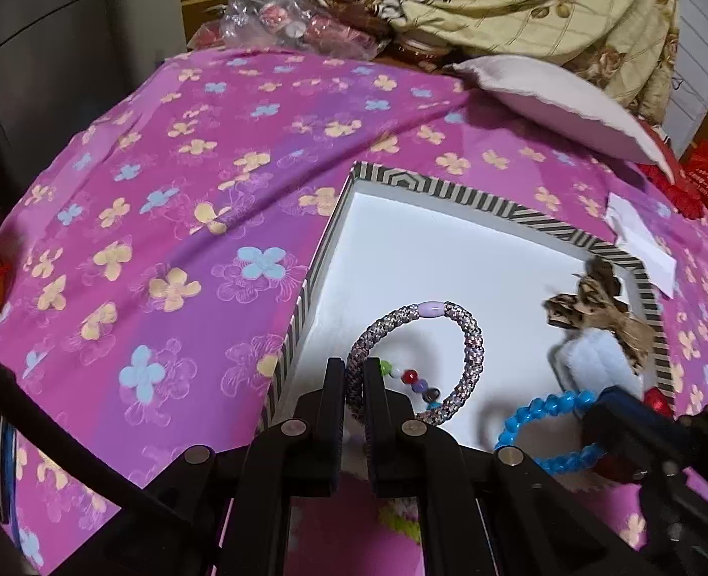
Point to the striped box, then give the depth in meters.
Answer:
[436, 190], 0.256 meters

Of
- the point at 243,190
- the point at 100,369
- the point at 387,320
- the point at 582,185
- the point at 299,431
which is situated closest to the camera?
the point at 299,431

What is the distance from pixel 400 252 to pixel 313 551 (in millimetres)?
224

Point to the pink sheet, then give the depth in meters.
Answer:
(178, 201), 0.257 meters

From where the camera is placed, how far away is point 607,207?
0.33 m

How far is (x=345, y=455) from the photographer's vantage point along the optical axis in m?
0.16

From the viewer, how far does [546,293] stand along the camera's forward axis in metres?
0.24

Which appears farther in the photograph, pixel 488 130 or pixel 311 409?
pixel 488 130

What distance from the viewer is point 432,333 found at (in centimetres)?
21.2

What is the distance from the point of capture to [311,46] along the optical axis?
560 mm

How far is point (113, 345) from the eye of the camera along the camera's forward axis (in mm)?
181

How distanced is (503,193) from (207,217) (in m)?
0.30

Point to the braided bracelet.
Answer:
(462,348)

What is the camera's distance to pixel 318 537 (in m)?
0.14

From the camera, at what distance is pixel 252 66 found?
1.486 feet

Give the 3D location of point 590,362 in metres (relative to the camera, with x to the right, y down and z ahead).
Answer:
(0.169, 0.053, 0.171)

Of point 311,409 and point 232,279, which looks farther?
point 232,279

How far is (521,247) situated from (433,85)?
36.6 centimetres

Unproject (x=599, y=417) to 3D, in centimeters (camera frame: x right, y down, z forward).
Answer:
(9.9, 5.2, 8.8)

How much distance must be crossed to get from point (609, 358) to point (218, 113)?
20.28 inches
